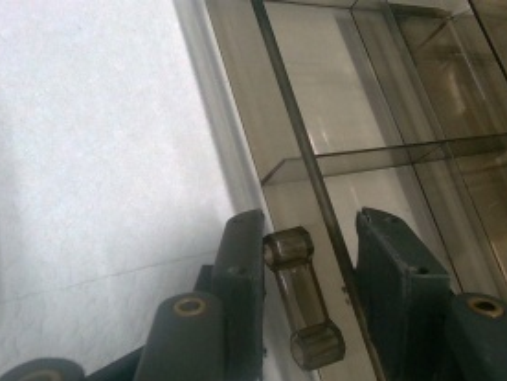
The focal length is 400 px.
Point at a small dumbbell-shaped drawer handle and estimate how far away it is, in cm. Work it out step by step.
Location: (302, 297)
Opposite edges: (280, 230), (324, 365)
Size in pixels = √((324 − 280)² + (365 − 230)²) = 142 px
Physical size ≈ 3.1 cm
Distance = focal length × physical size ÷ size in pixels = 400 × 3.1 ÷ 142 = 8.7 cm
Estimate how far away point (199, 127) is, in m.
0.127
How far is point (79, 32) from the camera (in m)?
0.121
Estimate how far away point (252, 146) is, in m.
0.127
